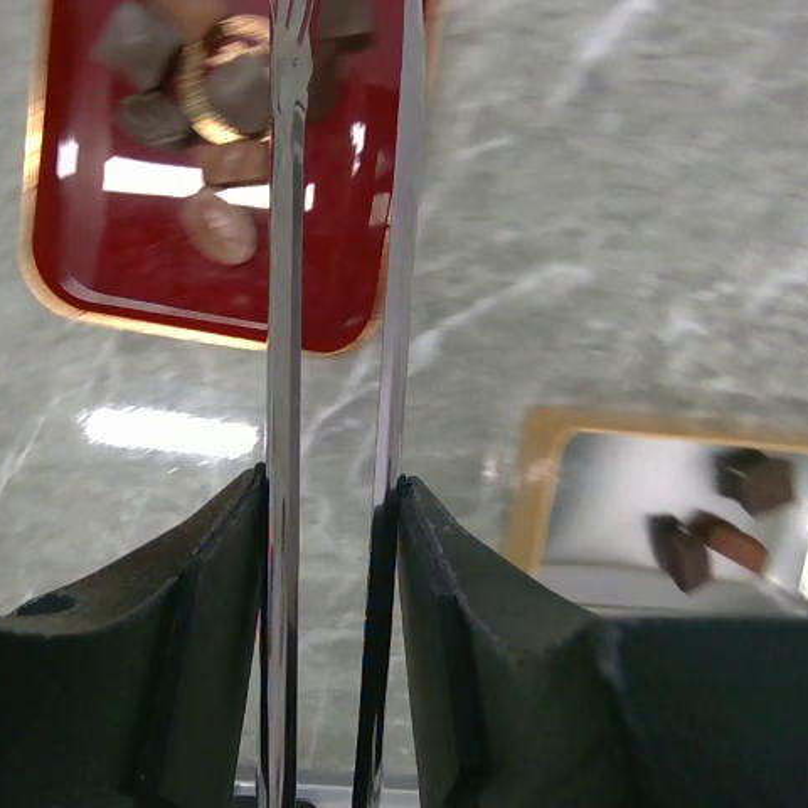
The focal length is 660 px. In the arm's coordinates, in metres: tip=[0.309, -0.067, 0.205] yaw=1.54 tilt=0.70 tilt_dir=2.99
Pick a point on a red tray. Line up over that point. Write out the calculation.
Red tray: at (110, 260)
Where the gripper would land: (313, 372)
Offset right in the picture ≈ -0.099 m
Offset up in the picture ≈ 0.056 m
Picture right, in the arm's axes = (cos(yaw), sin(yaw)) = (cos(1.54), sin(1.54)) = (0.031, 1.000)
Picture up, in the arm's axes = (-sin(yaw), cos(yaw)) = (-1.000, 0.031)
Move = offset right * picture right + offset up * picture up = -0.099 * (0.031, 1.000) + 0.056 * (-1.000, 0.031) = (-0.059, -0.097) m
Goal = tip + move = (0.309, -0.067) + (-0.059, -0.097) = (0.250, -0.164) m
Distance to move = sqrt((-0.059)^2 + (-0.097)^2) = 0.114 m
Lined up to begin with (within 0.02 m)? 0.114 >= 0.02, so no
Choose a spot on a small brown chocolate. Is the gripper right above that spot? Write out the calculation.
Small brown chocolate: at (221, 228)
Where the gripper would land: (313, 372)
Offset right in the picture ≈ -0.042 m
Offset up in the picture ≈ 0.070 m
Picture right, in the arm's axes = (cos(yaw), sin(yaw)) = (cos(1.54), sin(1.54)) = (0.031, 1.000)
Picture up, in the arm's axes = (-sin(yaw), cos(yaw)) = (-1.000, 0.031)
Move = offset right * picture right + offset up * picture up = -0.042 * (0.031, 1.000) + 0.070 * (-1.000, 0.031) = (-0.071, -0.040) m
Goal = tip + move = (0.309, -0.067) + (-0.071, -0.040) = (0.238, -0.107) m
Distance to move = sqrt((-0.071)^2 + (-0.040)^2) = 0.081 m
Lined up (within 0.02 m)? 0.081 >= 0.02, so no
